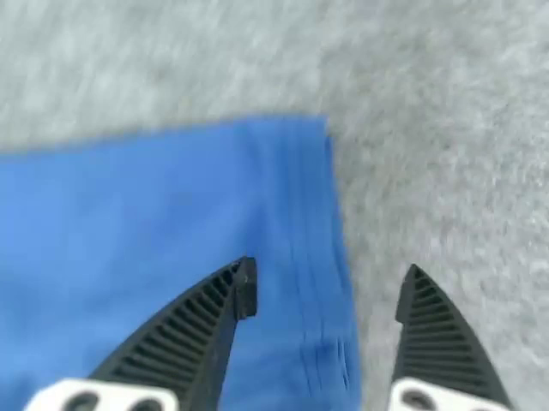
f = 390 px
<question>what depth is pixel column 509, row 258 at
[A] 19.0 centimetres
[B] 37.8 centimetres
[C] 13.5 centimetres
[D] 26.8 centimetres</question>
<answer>A</answer>
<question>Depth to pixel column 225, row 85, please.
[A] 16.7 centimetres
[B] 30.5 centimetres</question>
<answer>A</answer>
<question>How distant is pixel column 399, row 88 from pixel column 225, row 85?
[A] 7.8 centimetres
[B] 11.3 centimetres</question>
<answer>A</answer>
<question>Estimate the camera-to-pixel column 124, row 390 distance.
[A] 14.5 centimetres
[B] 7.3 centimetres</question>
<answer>B</answer>
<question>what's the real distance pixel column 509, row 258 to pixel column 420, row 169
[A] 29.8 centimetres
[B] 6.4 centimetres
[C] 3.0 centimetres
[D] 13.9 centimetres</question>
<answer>B</answer>
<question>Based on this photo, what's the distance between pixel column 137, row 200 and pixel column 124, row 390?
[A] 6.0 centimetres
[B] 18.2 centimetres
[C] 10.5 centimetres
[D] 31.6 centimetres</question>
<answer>C</answer>
